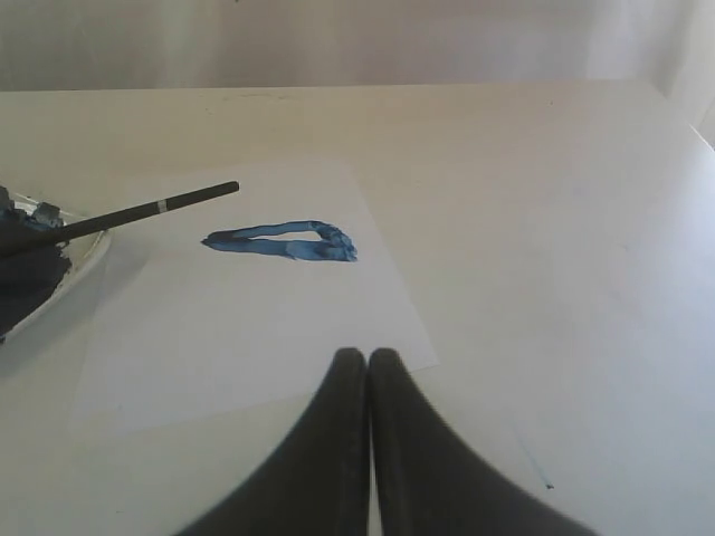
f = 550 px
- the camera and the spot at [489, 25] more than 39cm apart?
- Yes
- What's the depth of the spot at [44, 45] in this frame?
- Its depth is about 84.4cm.
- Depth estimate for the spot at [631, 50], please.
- Roughly 76.6cm.
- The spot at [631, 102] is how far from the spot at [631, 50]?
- I'd say 18.6cm.
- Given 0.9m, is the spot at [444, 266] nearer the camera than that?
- Yes
